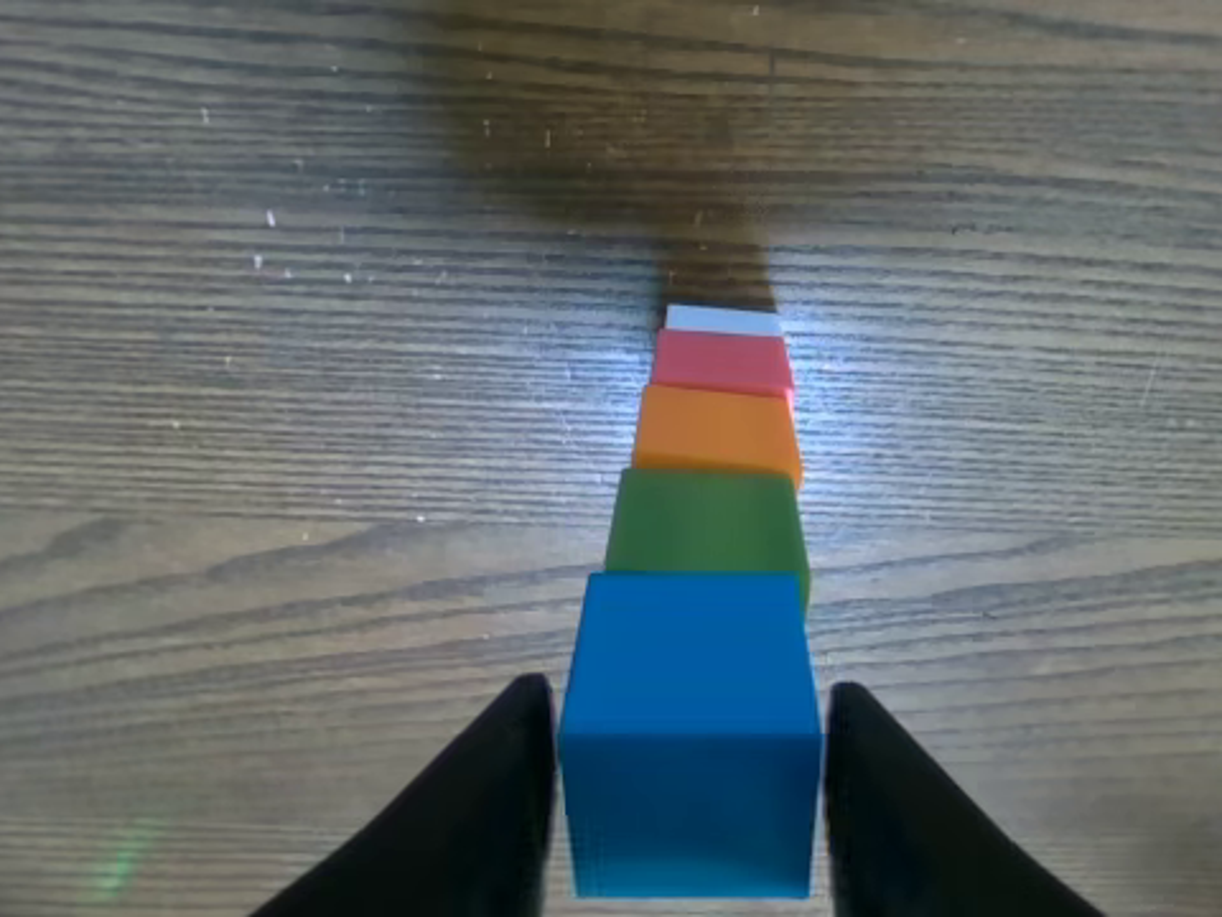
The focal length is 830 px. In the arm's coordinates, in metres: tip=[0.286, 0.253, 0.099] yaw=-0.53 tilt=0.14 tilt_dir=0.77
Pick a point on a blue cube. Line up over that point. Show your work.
Blue cube: pixel (688, 668)
Where the gripper would land: (691, 714)
Offset right in the picture ≈ 0.000 m
Offset up in the picture ≈ 0.013 m
Picture right, in the arm's axes = (cos(yaw), sin(yaw)) = (cos(-0.53), sin(-0.53)) = (0.863, -0.506)
Picture up, in the arm's axes = (-sin(yaw), cos(yaw)) = (0.506, 0.863)
Move = offset right × picture right + offset up × picture up = 0.000 × (0.863, -0.506) + 0.013 × (0.506, 0.863) = (0.007, 0.011) m
Target = tip + move = (0.286, 0.253) + (0.007, 0.011) = (0.293, 0.264) m
Length of the move = √(0.007² + 0.011²) = 0.013 m
Already lined up (within 0.02 m)? 0.013 < 0.02, so yes
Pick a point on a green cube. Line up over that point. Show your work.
Green cube: pixel (709, 531)
Where the gripper would land: (691, 714)
Offset right in the picture ≈ 0.002 m
Offset up in the picture ≈ 0.009 m
Picture right, in the arm's axes = (cos(yaw), sin(yaw)) = (cos(-0.53), sin(-0.53)) = (0.863, -0.506)
Picture up, in the arm's axes = (-sin(yaw), cos(yaw)) = (0.506, 0.863)
Move = offset right × picture right + offset up × picture up = 0.002 × (0.863, -0.506) + 0.009 × (0.506, 0.863) = (0.006, 0.007) m
Target = tip + move = (0.286, 0.253) + (0.006, 0.007) = (0.292, 0.260) m
Length of the move = √(0.006² + 0.007²) = 0.009 m
Already lined up (within 0.02 m)? 0.009 < 0.02, so yes
